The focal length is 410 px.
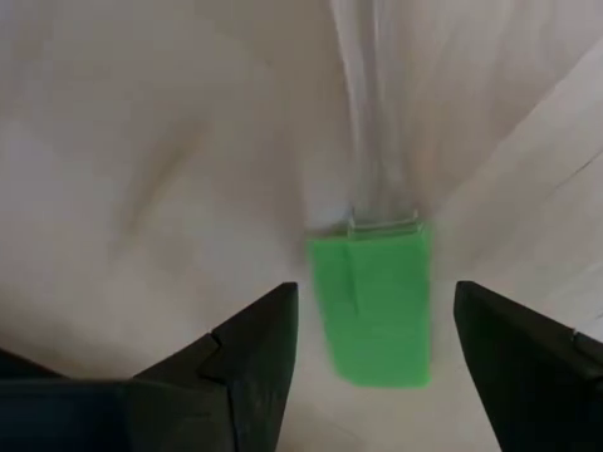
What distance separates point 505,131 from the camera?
0.105m

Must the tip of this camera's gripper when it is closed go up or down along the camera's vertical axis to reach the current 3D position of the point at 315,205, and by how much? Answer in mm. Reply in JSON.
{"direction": "up", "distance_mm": 25}

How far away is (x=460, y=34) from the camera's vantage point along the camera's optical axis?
0.312 feet

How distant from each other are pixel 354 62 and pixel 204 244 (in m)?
0.071

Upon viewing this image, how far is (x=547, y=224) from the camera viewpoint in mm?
117

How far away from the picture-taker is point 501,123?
0.342 ft

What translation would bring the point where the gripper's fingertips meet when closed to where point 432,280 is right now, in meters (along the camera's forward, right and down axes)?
(0.025, 0.024, -0.001)

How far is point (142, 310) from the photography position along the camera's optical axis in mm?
146

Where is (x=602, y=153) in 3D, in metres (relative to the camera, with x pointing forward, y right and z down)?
(0.105, 0.083, -0.020)

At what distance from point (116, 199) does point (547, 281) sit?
138mm

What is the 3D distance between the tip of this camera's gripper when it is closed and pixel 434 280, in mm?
35

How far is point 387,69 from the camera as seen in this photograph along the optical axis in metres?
0.101

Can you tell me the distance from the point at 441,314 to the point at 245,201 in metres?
0.078

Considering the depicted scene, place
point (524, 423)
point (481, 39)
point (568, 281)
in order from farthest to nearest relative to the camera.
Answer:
1. point (568, 281)
2. point (481, 39)
3. point (524, 423)

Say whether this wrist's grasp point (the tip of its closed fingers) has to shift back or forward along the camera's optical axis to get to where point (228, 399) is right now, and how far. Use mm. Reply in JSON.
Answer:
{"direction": "back", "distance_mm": 49}

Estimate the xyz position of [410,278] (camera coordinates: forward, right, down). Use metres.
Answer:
(0.130, 0.035, 0.017)

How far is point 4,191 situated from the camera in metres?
0.127

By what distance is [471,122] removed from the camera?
105 millimetres

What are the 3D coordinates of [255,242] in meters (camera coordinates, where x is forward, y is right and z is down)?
(0.129, -0.014, 0.005)

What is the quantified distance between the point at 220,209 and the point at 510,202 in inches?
3.39

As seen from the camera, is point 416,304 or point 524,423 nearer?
point 524,423

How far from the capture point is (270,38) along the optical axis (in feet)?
0.327

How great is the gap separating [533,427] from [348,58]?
0.290ft

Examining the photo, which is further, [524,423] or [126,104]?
[126,104]

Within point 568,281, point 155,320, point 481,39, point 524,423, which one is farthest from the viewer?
point 155,320

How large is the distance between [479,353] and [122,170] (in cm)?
10.6

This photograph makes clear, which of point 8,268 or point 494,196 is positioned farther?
point 8,268
